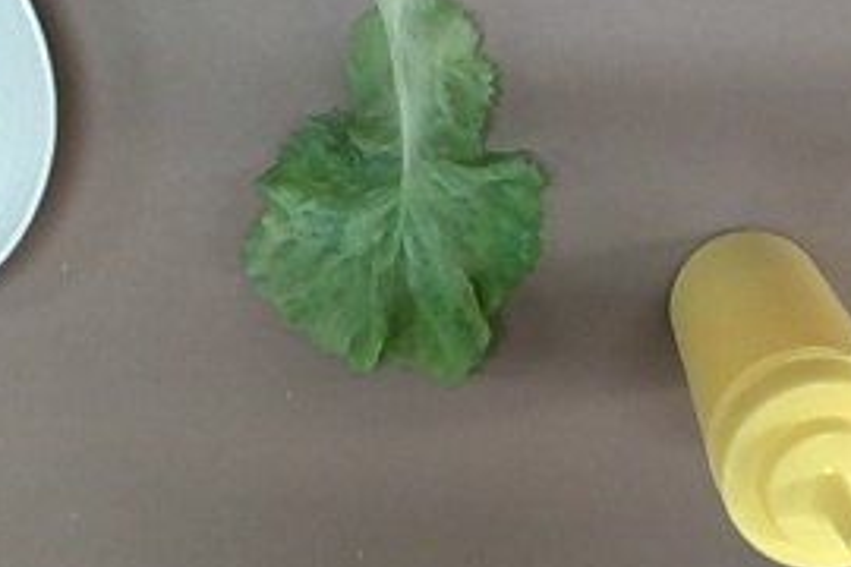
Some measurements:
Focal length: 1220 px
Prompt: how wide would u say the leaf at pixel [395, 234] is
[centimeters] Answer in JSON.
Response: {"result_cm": 11.1}

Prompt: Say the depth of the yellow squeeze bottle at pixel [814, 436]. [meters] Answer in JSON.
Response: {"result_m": 0.345}

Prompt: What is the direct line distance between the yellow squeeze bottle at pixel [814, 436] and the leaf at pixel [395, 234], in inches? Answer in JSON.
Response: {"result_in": 8.3}

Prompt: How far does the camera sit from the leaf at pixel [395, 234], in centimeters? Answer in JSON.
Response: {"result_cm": 50.0}

